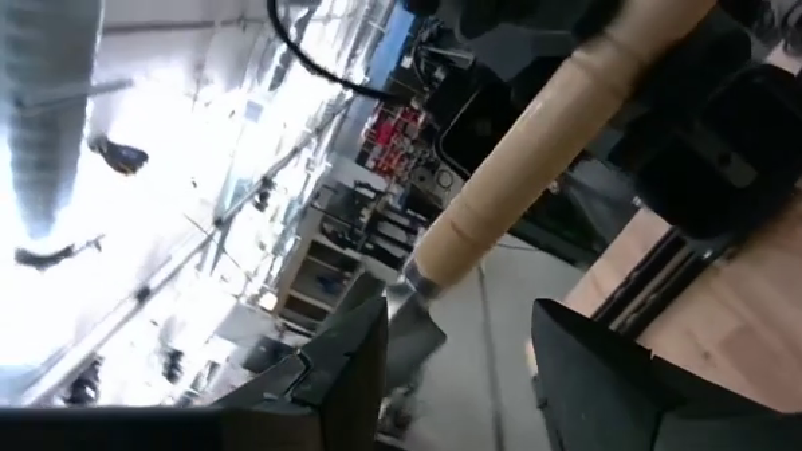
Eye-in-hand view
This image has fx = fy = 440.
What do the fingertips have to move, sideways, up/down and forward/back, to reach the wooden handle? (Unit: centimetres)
right: 2.7, then up: 5.4, then forward: 1.6
